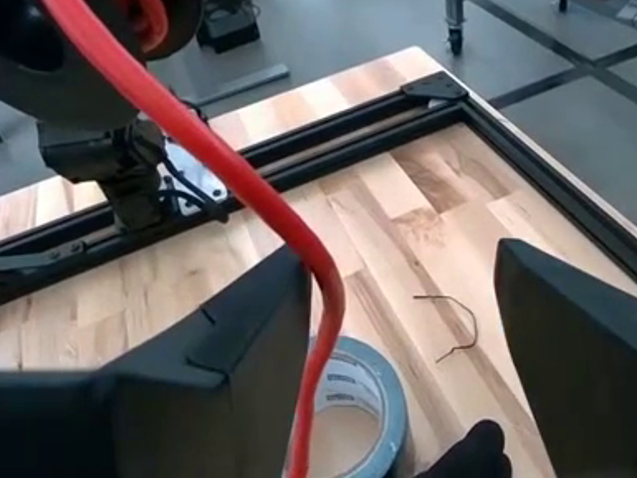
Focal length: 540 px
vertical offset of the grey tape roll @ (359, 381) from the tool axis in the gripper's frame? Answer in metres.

Shift 0.197 m down.

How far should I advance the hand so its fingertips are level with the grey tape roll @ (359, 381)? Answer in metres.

Roughly 0.191 m ahead of the tips.

